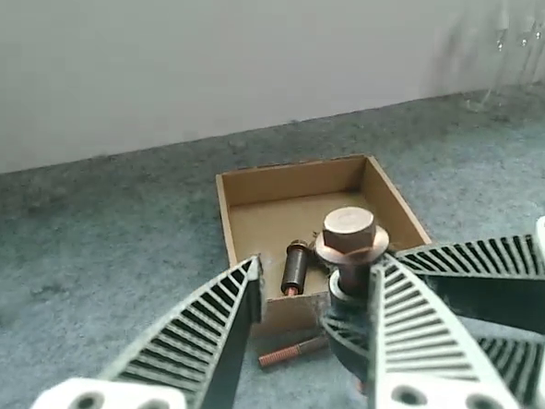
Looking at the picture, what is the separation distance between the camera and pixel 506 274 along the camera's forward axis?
113 mm

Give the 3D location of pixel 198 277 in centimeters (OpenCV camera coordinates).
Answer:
(-5.8, 5.7, 32.8)

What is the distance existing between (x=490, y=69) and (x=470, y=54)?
54 millimetres

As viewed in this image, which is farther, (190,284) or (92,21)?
(92,21)

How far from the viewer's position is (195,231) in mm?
370

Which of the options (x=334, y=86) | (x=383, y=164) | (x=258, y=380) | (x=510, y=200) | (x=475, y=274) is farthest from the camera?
(x=334, y=86)

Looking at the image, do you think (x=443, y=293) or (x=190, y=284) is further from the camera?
(x=190, y=284)

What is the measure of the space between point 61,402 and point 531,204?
16.52 inches

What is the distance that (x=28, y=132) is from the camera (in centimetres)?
45.6

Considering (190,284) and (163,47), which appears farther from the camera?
(163,47)

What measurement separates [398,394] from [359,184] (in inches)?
13.91

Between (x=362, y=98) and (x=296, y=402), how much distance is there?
1.456 feet

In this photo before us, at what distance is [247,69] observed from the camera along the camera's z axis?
506mm

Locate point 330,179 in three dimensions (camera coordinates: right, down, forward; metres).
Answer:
(0.057, -0.025, 0.411)

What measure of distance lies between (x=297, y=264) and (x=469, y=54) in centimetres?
47.1

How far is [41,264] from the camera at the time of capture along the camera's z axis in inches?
13.51

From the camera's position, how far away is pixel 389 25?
540mm

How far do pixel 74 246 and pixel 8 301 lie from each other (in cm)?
6.4

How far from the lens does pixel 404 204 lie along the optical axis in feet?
1.097

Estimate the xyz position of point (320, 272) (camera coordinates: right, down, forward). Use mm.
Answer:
(39, 55, 335)

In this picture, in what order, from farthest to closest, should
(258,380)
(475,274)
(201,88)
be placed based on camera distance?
(201,88) > (258,380) > (475,274)

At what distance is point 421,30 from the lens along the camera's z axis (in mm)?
560

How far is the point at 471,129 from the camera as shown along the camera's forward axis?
19.49 inches
